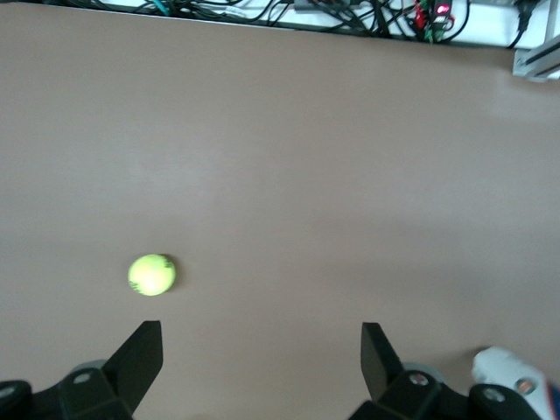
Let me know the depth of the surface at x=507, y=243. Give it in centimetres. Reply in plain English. Roughly 60.0 centimetres from the viewpoint.
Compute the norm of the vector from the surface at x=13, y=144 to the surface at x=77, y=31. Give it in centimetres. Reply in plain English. roughly 22.6 centimetres
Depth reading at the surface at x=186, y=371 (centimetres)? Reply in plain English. Its depth is about 61.1 centimetres.
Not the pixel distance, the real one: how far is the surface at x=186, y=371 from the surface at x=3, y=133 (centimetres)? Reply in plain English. 52.9 centimetres
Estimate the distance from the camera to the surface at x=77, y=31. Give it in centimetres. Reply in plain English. Depth: 57.9 centimetres.
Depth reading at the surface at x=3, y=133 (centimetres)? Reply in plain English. About 58.8 centimetres from the camera.
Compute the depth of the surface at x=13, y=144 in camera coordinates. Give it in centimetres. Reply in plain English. Roughly 58.9 centimetres.
